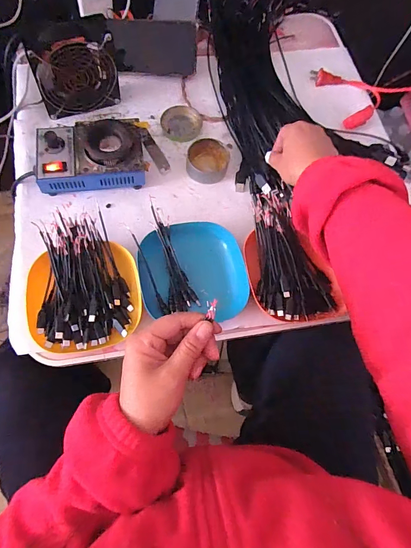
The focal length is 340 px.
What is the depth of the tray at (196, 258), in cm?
44.9
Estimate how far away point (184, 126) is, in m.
0.550
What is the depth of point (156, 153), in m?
0.533
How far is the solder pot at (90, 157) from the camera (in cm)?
49.0
